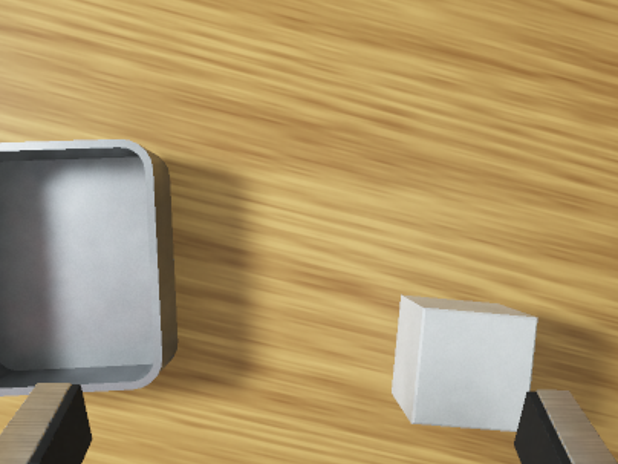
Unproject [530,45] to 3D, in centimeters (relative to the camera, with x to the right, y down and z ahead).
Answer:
(10.4, -8.8, 27.8)

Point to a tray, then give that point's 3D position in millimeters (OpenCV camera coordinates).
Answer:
[57, 265], at (-114, 15, 268)

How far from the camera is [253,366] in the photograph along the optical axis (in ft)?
0.90

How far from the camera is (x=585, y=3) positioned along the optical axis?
0.917 feet

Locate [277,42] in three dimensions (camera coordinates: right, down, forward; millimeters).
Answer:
(-14, -87, 274)

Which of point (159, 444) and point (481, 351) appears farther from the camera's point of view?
point (159, 444)

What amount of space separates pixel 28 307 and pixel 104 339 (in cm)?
3.7

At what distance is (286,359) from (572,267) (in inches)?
5.66

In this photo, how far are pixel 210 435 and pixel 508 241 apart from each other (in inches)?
6.64

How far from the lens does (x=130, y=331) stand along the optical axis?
10.59 inches

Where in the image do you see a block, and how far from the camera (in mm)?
(462, 363), 231 mm

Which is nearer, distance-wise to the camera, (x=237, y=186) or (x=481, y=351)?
(x=481, y=351)

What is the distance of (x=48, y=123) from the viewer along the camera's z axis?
27.0 centimetres

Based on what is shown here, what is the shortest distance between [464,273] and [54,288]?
190 millimetres

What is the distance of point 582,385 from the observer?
28.0 cm

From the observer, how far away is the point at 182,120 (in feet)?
0.90

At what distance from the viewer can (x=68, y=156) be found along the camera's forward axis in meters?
0.26

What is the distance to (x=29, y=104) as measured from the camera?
10.63 inches
